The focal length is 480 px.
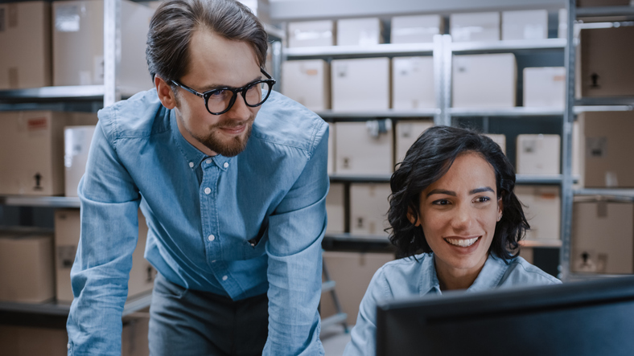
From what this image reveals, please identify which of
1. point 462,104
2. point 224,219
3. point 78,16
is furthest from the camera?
point 462,104

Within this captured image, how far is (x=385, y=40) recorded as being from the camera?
11.8 feet

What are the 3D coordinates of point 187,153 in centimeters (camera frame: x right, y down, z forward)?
(-27, -5, 100)

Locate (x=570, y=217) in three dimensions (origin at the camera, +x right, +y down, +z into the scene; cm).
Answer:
(121, 19, 228)

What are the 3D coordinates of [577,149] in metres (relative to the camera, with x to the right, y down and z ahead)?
(1.56, -0.17, 2.87)

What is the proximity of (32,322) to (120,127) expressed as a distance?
1550 mm

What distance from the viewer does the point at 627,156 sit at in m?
2.24

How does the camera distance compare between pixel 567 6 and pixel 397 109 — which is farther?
pixel 397 109

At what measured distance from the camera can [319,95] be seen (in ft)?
10.3

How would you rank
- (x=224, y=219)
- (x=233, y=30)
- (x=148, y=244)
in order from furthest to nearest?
(x=148, y=244), (x=224, y=219), (x=233, y=30)

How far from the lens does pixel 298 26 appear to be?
3242 millimetres

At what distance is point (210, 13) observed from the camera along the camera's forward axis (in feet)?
2.78

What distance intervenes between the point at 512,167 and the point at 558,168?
2.08 metres

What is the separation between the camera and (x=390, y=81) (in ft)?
10.1

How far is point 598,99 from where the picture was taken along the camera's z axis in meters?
2.24

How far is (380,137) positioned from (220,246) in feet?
7.06

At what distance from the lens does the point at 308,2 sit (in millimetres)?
3344

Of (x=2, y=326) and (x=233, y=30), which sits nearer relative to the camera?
(x=233, y=30)

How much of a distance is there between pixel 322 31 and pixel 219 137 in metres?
2.48

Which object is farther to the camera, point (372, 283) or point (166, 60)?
point (372, 283)

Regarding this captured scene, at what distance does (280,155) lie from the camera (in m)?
0.96

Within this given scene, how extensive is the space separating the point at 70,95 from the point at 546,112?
253 centimetres

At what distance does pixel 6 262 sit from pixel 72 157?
531 millimetres
